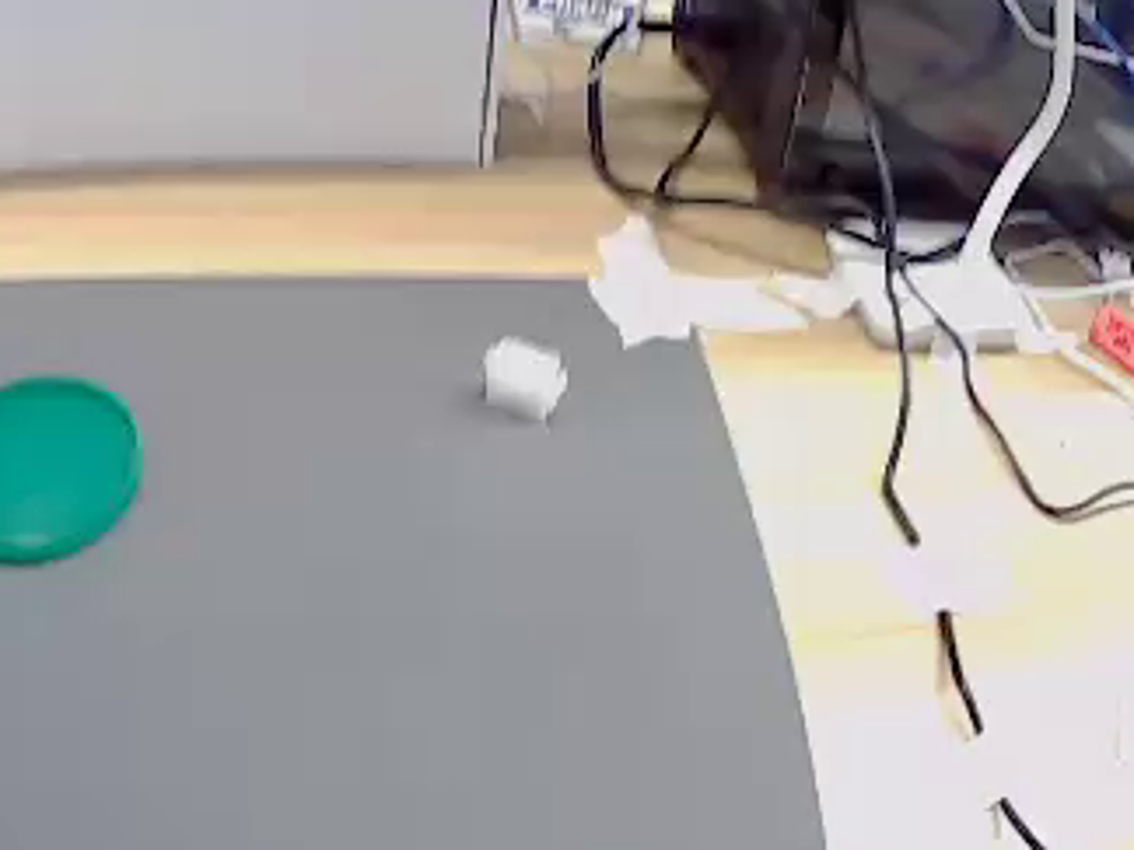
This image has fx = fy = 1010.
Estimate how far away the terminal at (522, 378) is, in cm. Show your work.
Actual span ≈ 3.2 cm
Opposite edges: (483, 366), (566, 393)
Span in pixels = √((566 − 483)² + (393 − 366)²) = 87 px
Distance = focal length × actual span / span in pixels = 1010 × 3.2 / 87 = 37.1 cm
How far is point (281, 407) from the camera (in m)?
0.367
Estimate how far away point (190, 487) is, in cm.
33.6
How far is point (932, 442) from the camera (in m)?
0.362
